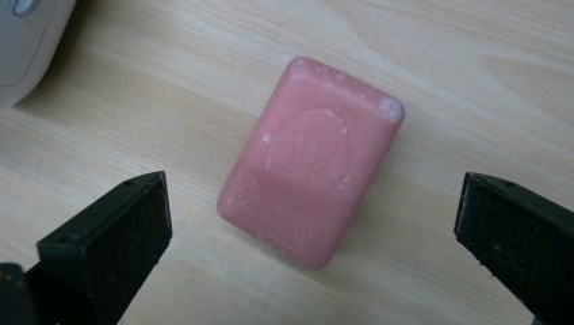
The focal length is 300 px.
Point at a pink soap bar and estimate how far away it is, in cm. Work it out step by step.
Pixel: (316, 149)
Edges: (267, 242), (352, 78)
Apparent size = sqrt((352 - 267)**2 + (242 - 78)**2) = 185 px
Physical size ~ 7.3 cm
Distance = focal length * physical size / apparent size = 300 * 7.3 / 185 = 11.8 cm
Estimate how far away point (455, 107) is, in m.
0.137
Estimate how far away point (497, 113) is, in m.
0.135
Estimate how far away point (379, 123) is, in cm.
11.2
